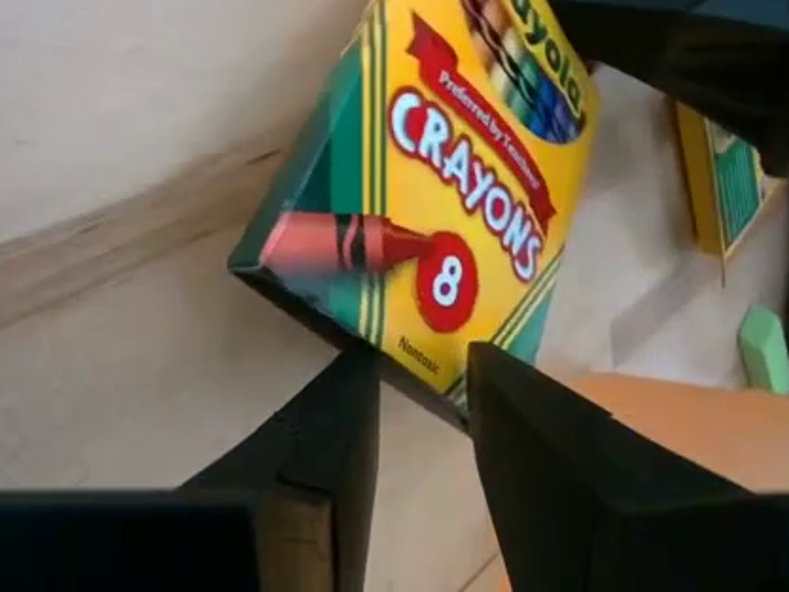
Question: How far does the arm still need to advance before the fingertips are even with the green eraser at (761, 335)?
Answer: 16.2 centimeters

Question: gripper to the green eraser at (761, 335): go left or go right?
Answer: right

Question: For the green-and-yellow crayon box at (403, 243), what's the left/right correction for the gripper?
Answer: 0.4 centimeters to the left

